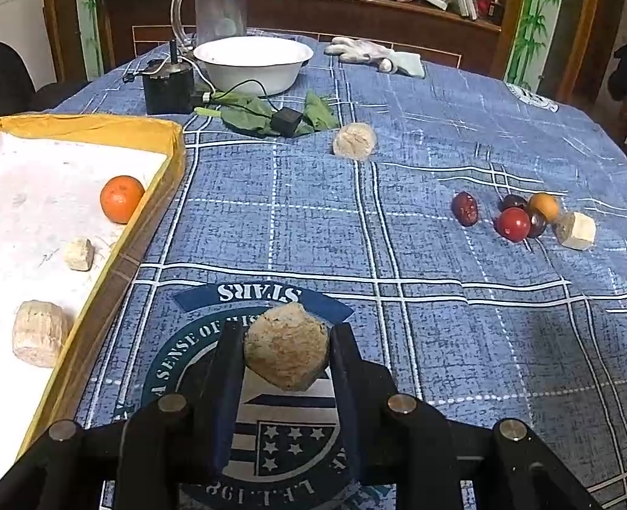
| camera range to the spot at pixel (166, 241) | 10 inches |
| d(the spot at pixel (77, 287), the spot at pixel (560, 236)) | 15 inches |
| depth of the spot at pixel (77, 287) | 8 inches |
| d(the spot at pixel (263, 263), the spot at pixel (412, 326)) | 4 inches |
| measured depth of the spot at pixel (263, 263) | 9 inches |
